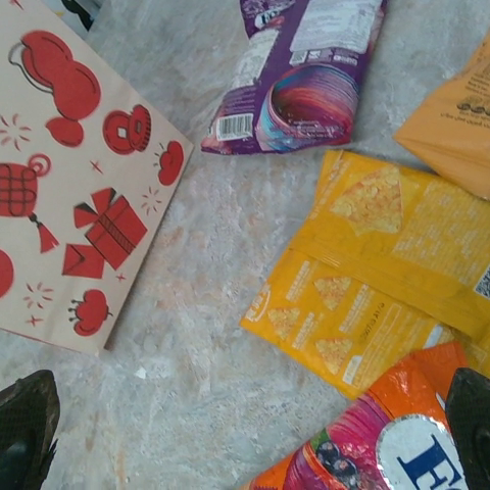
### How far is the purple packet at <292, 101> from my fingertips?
Around 0.234 m to the purple packet at <292, 101>.

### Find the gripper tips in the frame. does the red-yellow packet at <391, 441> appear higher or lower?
In the frame, the red-yellow packet at <391, 441> appears lower than the gripper tips.

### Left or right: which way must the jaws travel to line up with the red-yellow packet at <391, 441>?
I'd say right.

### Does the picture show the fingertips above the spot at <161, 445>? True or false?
True.

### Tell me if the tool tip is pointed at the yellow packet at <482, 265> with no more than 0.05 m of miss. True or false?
False

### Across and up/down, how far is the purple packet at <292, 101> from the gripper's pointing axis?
Move the gripper 0.029 m right and 0.041 m up.

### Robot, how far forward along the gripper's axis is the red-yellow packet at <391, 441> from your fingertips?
About 0.049 m, forward only.

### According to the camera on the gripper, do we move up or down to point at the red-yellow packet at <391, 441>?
Down from the camera's view.

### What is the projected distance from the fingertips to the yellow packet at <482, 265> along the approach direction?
Roughly 0.096 m ahead of the tips.

